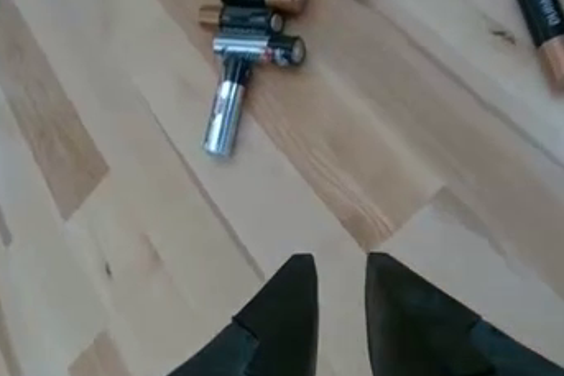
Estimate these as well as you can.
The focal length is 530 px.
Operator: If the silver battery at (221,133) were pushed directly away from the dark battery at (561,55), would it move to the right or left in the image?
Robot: Left
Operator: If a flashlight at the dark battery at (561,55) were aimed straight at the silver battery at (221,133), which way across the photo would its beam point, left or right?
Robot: Left
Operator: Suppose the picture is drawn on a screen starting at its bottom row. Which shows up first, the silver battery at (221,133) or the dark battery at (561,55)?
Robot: The silver battery
